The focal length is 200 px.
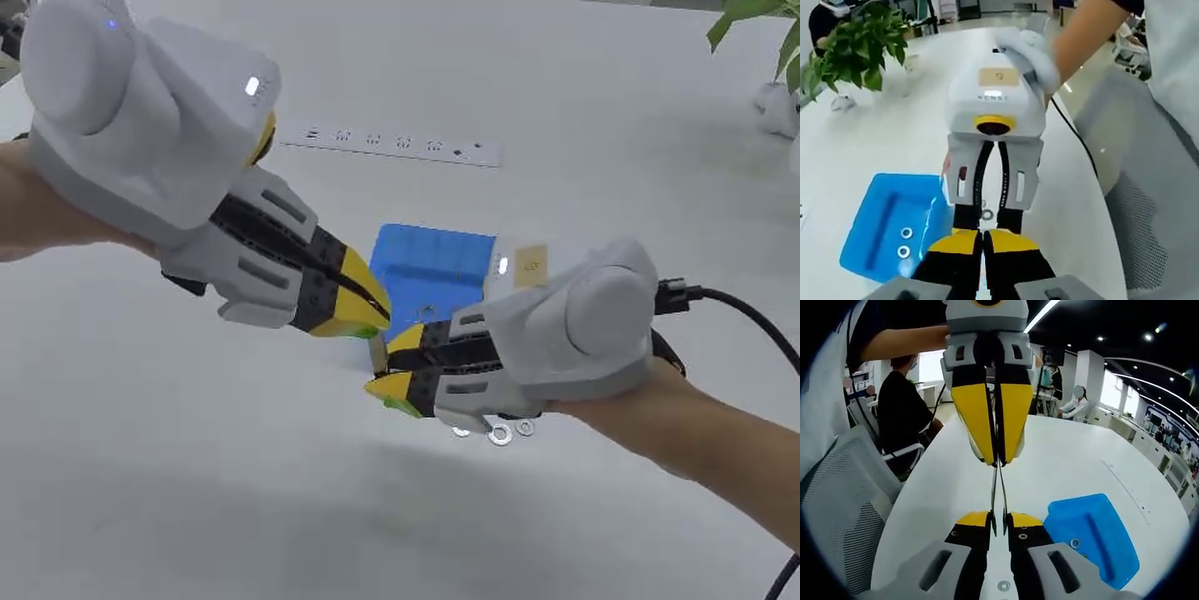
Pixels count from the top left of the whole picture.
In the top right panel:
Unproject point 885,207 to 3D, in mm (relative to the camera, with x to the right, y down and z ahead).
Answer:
(-188, 99, 288)

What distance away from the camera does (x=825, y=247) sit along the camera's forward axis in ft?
0.71

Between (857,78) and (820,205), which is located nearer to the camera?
(820,205)

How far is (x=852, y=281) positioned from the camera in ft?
0.62

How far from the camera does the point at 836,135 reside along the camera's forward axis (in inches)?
17.96

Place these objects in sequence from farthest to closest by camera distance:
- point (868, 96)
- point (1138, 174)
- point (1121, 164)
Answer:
1. point (868, 96)
2. point (1121, 164)
3. point (1138, 174)

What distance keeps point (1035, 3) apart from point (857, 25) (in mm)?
6247

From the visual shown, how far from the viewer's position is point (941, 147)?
15.85 inches

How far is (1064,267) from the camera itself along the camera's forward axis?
222 millimetres

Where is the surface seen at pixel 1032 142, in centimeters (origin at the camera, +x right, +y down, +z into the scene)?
(2.9, -0.6, 17.4)

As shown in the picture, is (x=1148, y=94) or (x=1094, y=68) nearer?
(x=1148, y=94)

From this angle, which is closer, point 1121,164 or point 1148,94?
point 1148,94

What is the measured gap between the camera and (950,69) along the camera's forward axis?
2.401 feet

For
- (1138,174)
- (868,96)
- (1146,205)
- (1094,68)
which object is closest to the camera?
(1146,205)

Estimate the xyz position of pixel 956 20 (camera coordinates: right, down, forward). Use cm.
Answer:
(-130.2, -409.9, 531.1)

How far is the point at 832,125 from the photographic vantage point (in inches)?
19.60

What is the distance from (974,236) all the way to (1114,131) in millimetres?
349

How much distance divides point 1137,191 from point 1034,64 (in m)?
0.29

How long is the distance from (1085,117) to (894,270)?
462 millimetres

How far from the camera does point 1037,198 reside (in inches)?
12.11

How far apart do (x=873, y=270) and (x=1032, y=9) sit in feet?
21.83

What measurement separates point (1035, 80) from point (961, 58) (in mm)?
812

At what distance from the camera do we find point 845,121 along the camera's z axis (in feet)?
1.66
